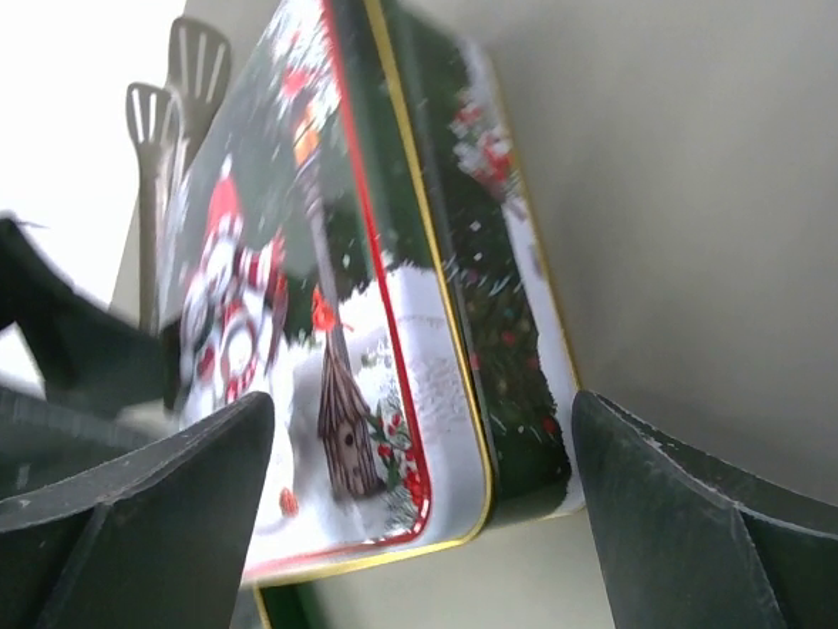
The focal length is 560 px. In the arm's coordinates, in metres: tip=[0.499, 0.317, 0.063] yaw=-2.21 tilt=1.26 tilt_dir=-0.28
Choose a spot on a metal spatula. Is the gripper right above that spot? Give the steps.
Metal spatula: pixel (152, 110)
Going straight down, the gripper lands at: (421, 404)
Gap right in the image ≈ -0.355 m
Gap up in the image ≈ 0.271 m
Image right, in the arm's axes = (cos(yaw), sin(yaw)) = (cos(-2.21), sin(-2.21)) = (-0.597, -0.803)
Image up, in the arm's axes = (-sin(yaw), cos(yaw)) = (0.803, -0.597)
Move = gap right · image right + gap up · image up = -0.355 · (-0.597, -0.803) + 0.271 · (0.803, -0.597) = (0.430, 0.123) m
Goal = tip + move = (0.499, 0.317) + (0.430, 0.123) = (0.929, 0.440) m
Length of the move = √(0.430² + 0.123²) = 0.447 m
Lined up (within 0.02 m)? 0.447 ≥ 0.02, so no
